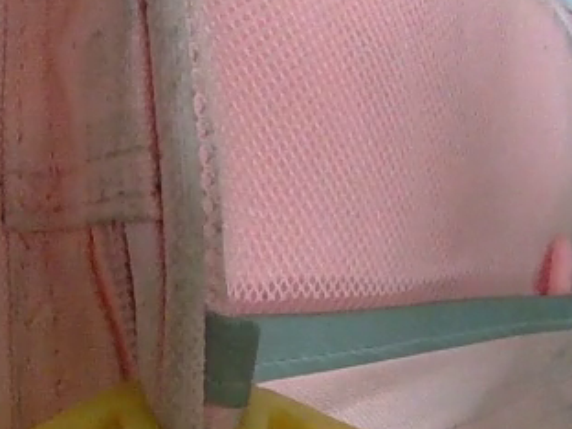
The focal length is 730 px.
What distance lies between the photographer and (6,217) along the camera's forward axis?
0.365ft

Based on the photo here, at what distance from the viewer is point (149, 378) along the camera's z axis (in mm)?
84

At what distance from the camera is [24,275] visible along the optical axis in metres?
0.111

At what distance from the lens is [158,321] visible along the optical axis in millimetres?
84

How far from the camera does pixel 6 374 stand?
0.113m

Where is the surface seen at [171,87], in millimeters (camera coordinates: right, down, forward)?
(-13, -15, 83)

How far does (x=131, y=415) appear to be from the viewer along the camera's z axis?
0.269 feet

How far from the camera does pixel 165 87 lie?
0.083 m

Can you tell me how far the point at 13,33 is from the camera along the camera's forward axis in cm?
10.9

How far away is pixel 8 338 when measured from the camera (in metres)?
0.113
